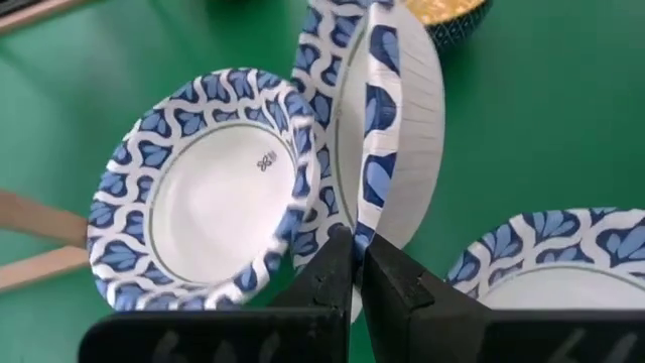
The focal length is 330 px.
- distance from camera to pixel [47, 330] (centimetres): 25
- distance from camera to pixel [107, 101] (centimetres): 34
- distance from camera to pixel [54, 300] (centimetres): 26
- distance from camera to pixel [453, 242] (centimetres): 21
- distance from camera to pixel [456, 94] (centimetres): 25
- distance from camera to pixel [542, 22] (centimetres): 26
